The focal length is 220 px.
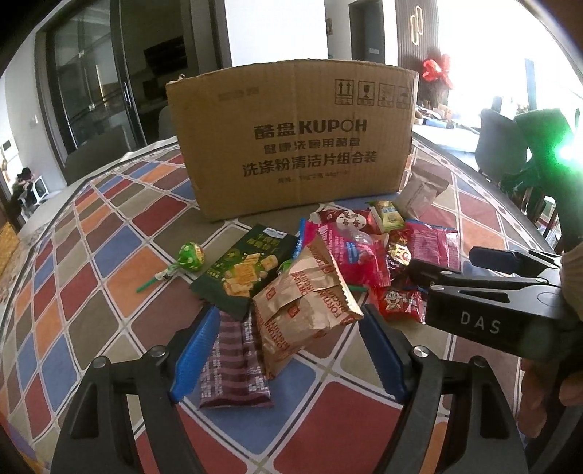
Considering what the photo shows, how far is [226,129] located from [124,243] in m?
0.19

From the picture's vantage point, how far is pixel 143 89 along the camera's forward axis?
2166mm

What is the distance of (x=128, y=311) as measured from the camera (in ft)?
0.51

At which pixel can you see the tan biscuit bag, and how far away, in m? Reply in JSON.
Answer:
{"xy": [306, 302], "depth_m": 0.104}

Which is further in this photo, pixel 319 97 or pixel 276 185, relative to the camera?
pixel 276 185

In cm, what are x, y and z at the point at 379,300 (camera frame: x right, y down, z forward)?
(6.1, 3.5, 14.1)

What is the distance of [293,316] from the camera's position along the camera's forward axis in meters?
0.11

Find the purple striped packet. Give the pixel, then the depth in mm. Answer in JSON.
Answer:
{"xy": [233, 364], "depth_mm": 119}

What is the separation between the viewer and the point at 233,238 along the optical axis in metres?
0.21

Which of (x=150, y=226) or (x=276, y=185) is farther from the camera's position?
(x=150, y=226)

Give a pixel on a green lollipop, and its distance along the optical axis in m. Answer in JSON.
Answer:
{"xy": [190, 257], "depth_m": 0.170}

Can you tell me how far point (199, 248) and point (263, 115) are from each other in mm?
122

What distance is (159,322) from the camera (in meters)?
0.15

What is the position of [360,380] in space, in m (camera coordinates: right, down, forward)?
(0.043, 0.080, 0.114)

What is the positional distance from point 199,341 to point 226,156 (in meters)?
0.15

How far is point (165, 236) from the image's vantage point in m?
0.22

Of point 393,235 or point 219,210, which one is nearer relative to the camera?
point 393,235

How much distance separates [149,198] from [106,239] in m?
0.10

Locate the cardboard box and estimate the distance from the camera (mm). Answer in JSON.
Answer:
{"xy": [291, 142], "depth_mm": 180}

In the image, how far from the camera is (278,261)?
0.17 m

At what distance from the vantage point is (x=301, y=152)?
0.19 m
